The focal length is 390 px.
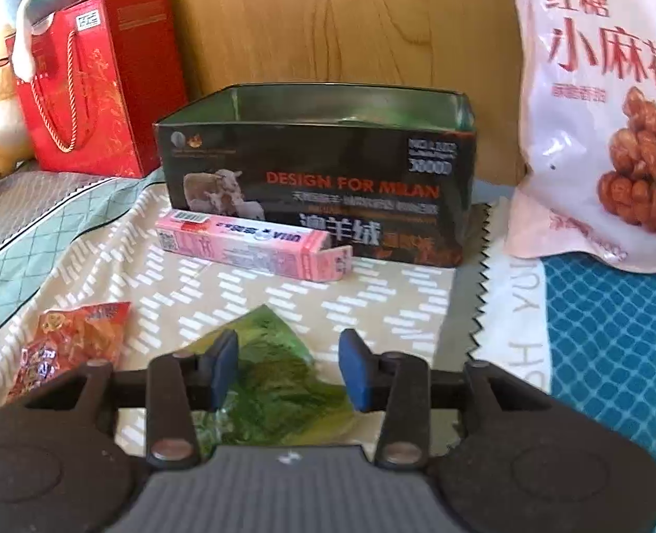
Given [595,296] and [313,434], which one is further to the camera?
[595,296]

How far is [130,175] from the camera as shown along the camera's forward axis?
36.4cm

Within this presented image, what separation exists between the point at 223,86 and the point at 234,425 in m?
0.367

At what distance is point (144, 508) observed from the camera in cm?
4.1

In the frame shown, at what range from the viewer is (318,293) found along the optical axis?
0.214 metres

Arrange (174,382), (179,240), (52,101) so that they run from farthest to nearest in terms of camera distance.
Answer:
1. (52,101)
2. (179,240)
3. (174,382)

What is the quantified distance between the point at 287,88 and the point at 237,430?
0.277m

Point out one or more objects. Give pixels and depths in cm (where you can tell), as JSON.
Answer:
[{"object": "pink carton", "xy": [252, 247], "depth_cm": 22.3}, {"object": "blue mat", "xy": [619, 355]}, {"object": "red gift bag", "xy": [99, 84], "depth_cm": 29.9}, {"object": "open black box", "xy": [317, 183], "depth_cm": 21.8}, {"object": "large pink snack bag", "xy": [609, 88]}, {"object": "green snack packet", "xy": [275, 380], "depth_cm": 15.5}]

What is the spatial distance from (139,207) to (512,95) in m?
0.344

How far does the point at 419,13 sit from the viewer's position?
0.274m

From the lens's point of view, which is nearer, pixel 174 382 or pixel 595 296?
pixel 174 382

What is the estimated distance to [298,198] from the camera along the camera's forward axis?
0.228 metres

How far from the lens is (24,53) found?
0.839 ft

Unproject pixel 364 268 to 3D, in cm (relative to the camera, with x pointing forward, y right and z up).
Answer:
(23.1, 2.2, -0.1)

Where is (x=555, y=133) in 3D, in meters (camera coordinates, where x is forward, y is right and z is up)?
(0.192, 0.138, 0.076)

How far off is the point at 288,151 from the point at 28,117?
395 mm

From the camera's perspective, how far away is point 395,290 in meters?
0.214

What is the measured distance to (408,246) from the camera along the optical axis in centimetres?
22.7
